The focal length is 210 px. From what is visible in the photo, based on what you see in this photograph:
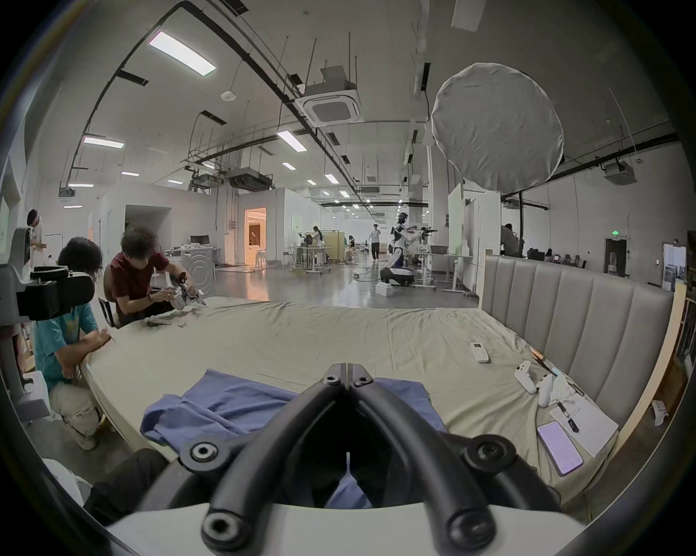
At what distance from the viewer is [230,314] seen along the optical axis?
3.426 feet

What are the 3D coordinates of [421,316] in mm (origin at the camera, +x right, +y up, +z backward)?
(401, -212, -1077)

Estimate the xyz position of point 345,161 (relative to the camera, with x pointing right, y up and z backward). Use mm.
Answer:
(-86, 4727, -7575)

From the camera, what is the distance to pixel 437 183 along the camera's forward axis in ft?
17.792

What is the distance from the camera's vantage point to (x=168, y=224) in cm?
515.2

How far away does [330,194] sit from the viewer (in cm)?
766.5

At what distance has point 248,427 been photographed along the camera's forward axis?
34.4 centimetres

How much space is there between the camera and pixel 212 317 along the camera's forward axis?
975 millimetres

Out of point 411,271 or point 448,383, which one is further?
point 411,271

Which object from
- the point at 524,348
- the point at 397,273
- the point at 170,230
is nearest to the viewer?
the point at 524,348

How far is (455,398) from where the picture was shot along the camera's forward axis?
1.458 feet

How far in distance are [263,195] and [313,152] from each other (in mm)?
2453

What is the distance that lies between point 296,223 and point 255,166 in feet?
9.183

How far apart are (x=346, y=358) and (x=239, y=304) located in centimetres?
91.6

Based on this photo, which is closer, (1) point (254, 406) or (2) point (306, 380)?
(1) point (254, 406)

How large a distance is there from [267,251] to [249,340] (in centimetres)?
705.1

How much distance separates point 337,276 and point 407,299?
2492 millimetres

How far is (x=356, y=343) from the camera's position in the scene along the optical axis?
792 millimetres

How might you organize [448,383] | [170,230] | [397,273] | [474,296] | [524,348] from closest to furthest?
[448,383] < [524,348] < [474,296] < [397,273] < [170,230]

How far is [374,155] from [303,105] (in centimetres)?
538.2

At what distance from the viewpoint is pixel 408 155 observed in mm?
6395

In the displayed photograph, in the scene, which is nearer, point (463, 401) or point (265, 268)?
point (463, 401)

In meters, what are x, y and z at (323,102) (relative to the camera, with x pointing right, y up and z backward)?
(-0.397, 2.858, -2.576)
